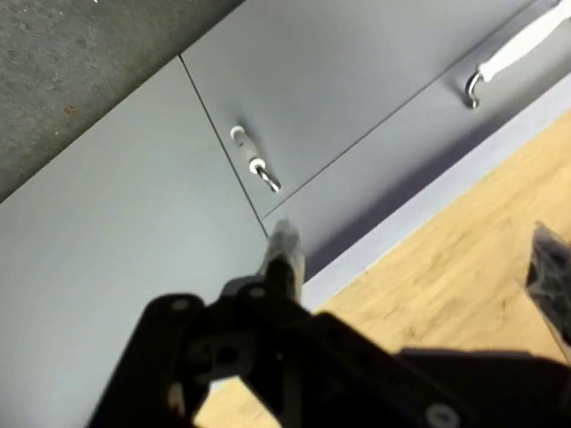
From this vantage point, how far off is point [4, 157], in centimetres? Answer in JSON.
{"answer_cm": 102.3}

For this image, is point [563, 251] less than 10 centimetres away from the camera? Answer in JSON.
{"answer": false}

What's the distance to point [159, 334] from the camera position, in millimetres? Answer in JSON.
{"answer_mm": 98}

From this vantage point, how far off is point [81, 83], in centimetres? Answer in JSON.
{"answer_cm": 98.1}

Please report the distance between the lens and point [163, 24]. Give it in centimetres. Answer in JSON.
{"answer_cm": 96.3}

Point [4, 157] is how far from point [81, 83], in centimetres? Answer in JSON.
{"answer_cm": 24.3}

